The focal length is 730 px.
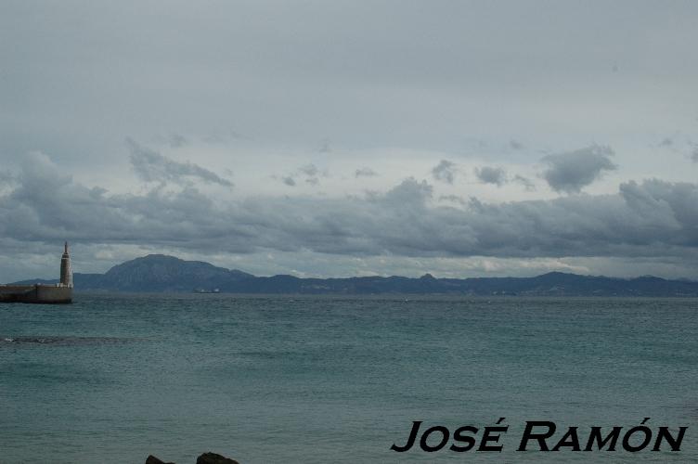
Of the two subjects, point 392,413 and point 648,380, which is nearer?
point 392,413

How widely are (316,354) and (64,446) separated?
132ft

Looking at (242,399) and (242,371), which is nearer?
(242,399)

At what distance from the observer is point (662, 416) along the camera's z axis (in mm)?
38750

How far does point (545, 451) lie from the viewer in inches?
1187

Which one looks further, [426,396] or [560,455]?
[426,396]

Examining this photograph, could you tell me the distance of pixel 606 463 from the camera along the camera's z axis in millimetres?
28688

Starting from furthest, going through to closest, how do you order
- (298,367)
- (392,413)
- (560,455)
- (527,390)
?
(298,367) → (527,390) → (392,413) → (560,455)

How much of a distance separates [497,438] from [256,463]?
11.1 m

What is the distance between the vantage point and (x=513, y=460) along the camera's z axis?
28859 mm

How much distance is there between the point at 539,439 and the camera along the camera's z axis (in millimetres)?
32156

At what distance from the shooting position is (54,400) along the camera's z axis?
4100 cm

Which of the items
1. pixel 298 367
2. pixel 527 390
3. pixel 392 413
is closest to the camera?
pixel 392 413

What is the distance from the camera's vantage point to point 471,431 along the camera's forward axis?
112 ft

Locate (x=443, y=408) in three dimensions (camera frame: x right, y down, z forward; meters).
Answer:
(5.18, 9.72, 40.31)

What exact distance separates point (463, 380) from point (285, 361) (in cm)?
1703

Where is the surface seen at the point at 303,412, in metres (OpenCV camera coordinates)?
(-2.33, 9.36, 38.03)

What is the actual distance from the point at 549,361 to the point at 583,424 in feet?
101

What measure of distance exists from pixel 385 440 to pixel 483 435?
460 centimetres

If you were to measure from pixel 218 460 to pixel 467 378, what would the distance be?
3359 cm

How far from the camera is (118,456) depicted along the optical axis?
94.1 feet

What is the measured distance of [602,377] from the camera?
182 ft

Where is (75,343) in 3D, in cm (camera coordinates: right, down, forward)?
(-2828, 1157, 7588)
